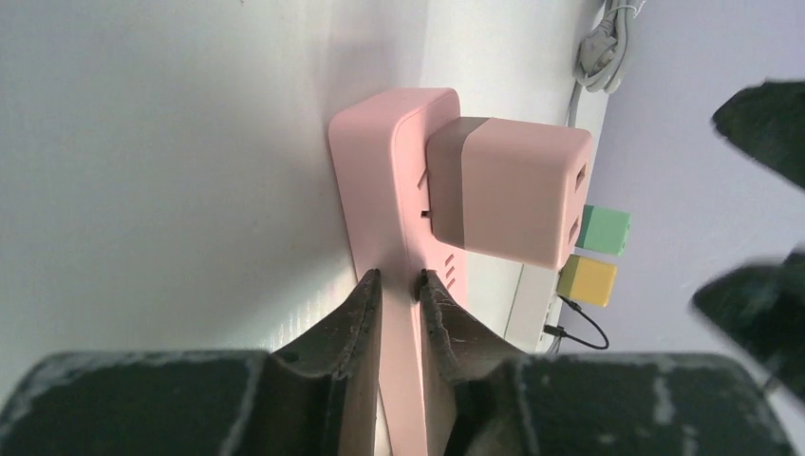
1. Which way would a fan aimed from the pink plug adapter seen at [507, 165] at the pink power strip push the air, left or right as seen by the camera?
Left
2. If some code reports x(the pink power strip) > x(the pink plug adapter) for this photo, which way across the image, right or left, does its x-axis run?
Left
